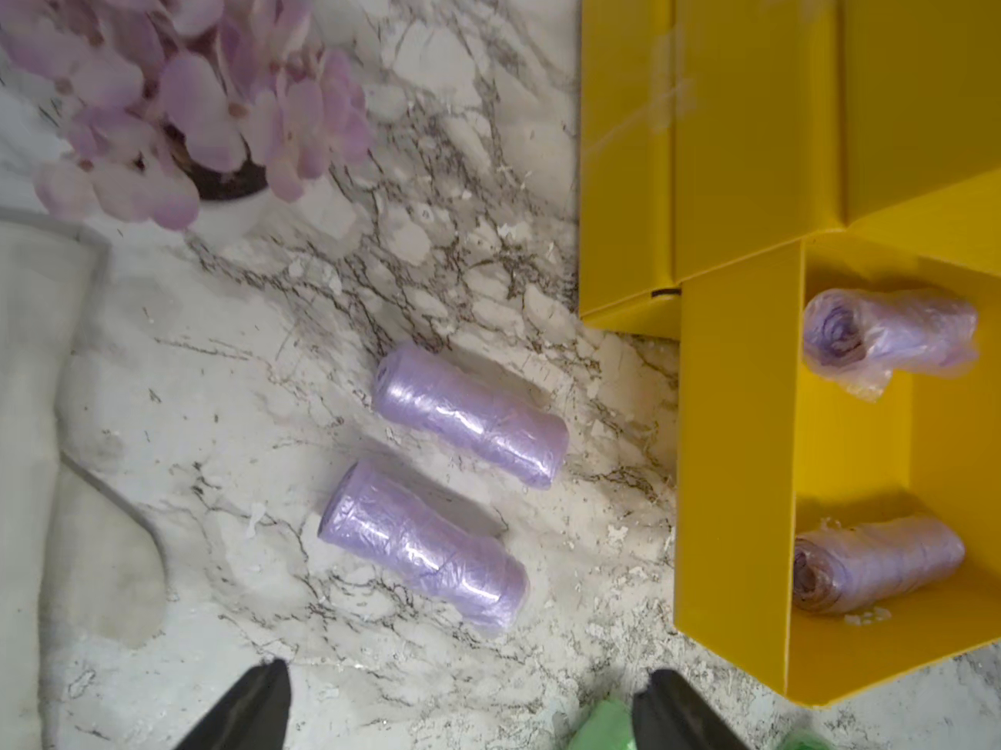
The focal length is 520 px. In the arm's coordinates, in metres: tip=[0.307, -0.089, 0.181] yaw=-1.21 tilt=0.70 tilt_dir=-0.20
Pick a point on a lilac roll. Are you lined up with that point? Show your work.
Lilac roll: pixel (380, 522)
Where the gripper would land if lowered vertically: (311, 545)
Offset right in the image ≈ 0.024 m
Offset up in the image ≈ 0.012 m
Image right, in the arm's axes = (cos(yaw), sin(yaw)) = (cos(-1.21), sin(-1.21)) = (0.353, -0.936)
Image up, in the arm's axes = (-sin(yaw), cos(yaw)) = (0.936, 0.353)
Move = offset right × image right + offset up × image up = 0.024 × (0.353, -0.936) + 0.012 × (0.936, 0.353) = (0.020, -0.018) m
Target = tip + move = (0.307, -0.089) + (0.020, -0.018) = (0.327, -0.107) m
Distance to move = √(0.020² + (-0.018)²) = 0.027 m
Lined up (within 0.02 m)? 0.027 ≥ 0.02, so no
